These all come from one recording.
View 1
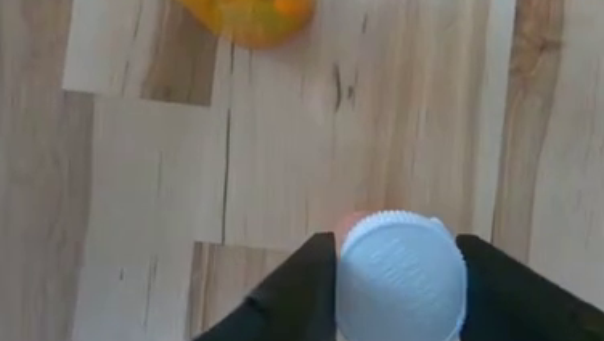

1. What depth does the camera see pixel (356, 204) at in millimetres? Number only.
153
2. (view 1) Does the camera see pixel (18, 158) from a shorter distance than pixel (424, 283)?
no
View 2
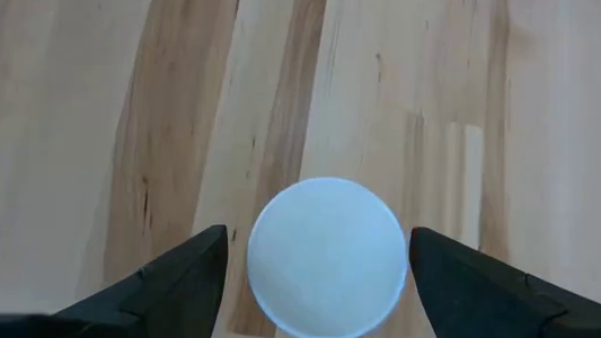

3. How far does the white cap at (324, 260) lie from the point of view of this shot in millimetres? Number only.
98
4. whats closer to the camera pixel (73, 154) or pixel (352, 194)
pixel (352, 194)
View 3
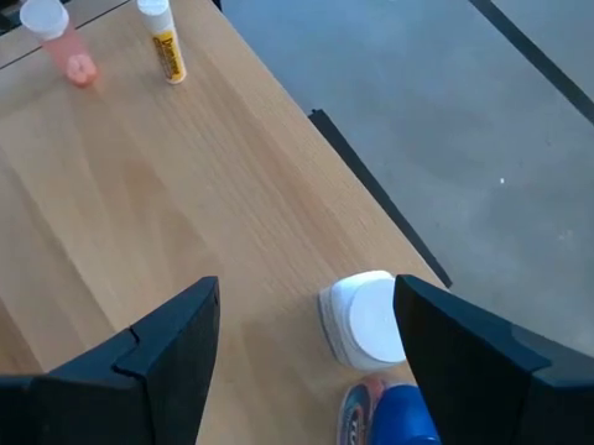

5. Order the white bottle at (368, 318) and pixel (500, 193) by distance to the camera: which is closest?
white bottle at (368, 318)
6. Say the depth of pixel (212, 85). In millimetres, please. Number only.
302
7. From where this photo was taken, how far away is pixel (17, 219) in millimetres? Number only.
407
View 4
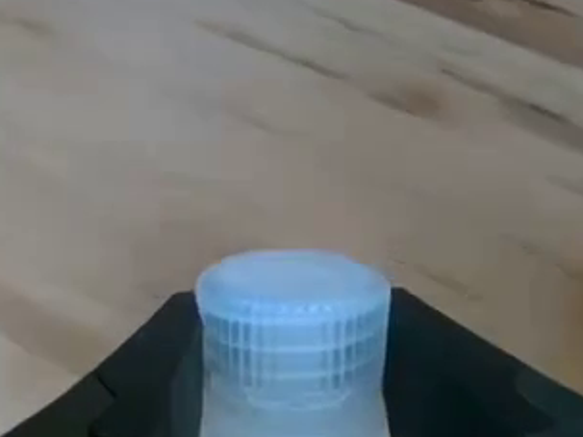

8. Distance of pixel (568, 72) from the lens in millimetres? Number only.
121
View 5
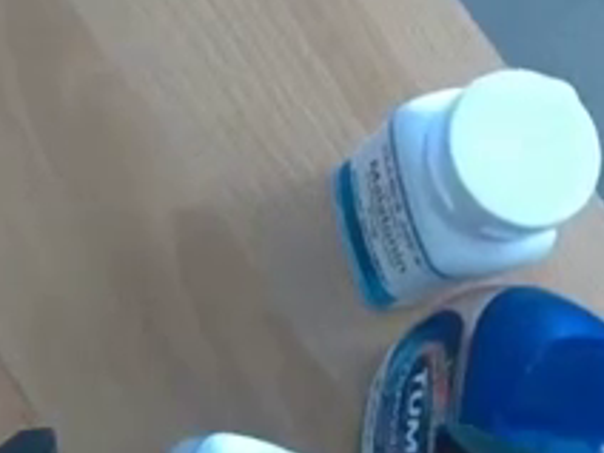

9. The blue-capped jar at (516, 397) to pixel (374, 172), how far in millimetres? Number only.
82
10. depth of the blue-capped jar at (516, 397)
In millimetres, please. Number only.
208
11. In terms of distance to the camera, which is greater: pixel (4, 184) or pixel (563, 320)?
pixel (4, 184)
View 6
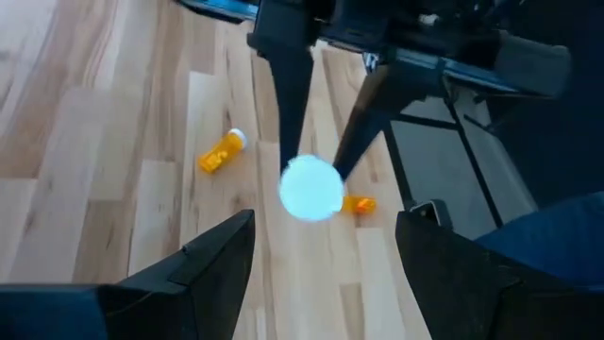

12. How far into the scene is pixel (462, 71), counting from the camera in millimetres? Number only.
148
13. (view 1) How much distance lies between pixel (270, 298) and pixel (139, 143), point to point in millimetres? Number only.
96
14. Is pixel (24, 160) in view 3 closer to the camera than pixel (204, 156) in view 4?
no
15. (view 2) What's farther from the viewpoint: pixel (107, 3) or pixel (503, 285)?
pixel (107, 3)
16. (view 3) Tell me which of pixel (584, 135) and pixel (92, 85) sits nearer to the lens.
pixel (92, 85)
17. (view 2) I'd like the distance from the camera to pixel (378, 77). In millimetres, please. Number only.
185
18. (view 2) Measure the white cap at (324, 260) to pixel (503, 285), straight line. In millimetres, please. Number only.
44
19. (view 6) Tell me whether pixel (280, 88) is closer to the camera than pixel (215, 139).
yes
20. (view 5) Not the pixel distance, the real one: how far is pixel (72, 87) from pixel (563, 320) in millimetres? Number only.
163
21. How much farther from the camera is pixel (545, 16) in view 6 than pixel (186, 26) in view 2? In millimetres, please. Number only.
1739
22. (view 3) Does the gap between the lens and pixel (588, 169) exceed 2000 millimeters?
no
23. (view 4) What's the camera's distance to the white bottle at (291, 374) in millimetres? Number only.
99
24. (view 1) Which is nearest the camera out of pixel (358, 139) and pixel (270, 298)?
pixel (270, 298)
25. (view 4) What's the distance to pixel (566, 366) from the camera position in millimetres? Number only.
130
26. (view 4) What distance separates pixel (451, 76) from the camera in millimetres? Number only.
123
